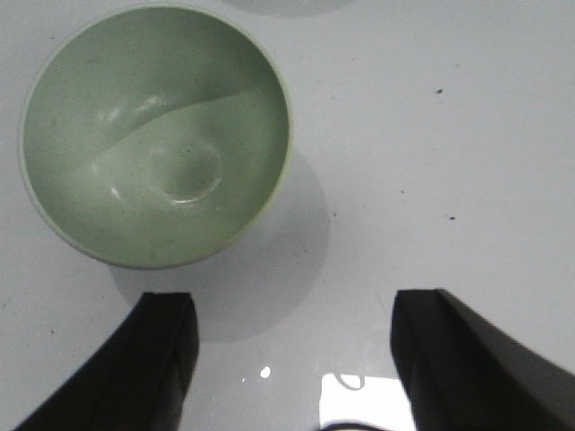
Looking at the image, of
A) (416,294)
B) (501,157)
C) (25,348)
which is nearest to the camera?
(416,294)

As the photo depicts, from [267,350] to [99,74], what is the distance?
0.614ft

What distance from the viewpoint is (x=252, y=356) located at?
26.2 cm

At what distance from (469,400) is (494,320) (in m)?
0.213

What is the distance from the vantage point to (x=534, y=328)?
0.870 feet

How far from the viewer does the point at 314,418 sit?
0.837ft

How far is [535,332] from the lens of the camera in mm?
265

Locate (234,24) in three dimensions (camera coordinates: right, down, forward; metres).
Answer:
(-0.026, -0.096, 0.235)

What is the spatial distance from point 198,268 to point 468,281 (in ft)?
0.540

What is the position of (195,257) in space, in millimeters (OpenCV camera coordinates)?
(-44, 26, 219)

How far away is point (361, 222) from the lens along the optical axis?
277 mm

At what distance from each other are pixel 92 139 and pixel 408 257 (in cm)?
20.3

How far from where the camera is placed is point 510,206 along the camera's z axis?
0.916ft

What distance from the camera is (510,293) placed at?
0.269m

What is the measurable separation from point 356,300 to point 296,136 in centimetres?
11.0

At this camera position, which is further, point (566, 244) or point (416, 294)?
point (566, 244)

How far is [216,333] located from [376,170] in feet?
0.463

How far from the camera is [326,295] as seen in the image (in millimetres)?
268

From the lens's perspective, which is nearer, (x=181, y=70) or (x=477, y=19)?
(x=181, y=70)

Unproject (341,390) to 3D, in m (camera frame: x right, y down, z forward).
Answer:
(0.033, 0.107, 0.258)

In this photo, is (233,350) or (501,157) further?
(501,157)

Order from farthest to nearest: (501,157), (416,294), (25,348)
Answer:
(501,157)
(25,348)
(416,294)

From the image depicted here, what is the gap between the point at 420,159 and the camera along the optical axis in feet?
0.932
